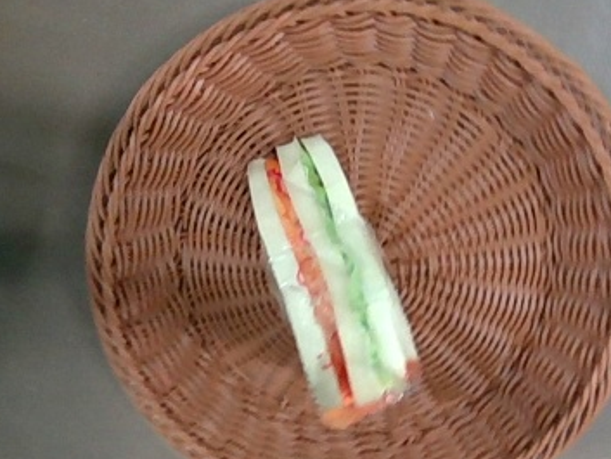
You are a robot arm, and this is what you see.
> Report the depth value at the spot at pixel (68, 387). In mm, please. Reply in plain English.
The spot at pixel (68, 387) sits about 439 millimetres away.
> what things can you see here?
a wrapped sandwich and a wicker basket
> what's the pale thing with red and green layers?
a sandwich
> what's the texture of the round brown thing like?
it has a woven texture, with strands radiating out from the middle.
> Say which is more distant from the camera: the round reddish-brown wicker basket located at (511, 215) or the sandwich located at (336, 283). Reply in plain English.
Probably the round reddish-brown wicker basket.
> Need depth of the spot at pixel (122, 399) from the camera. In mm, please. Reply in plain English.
I'd say 437 millimetres.
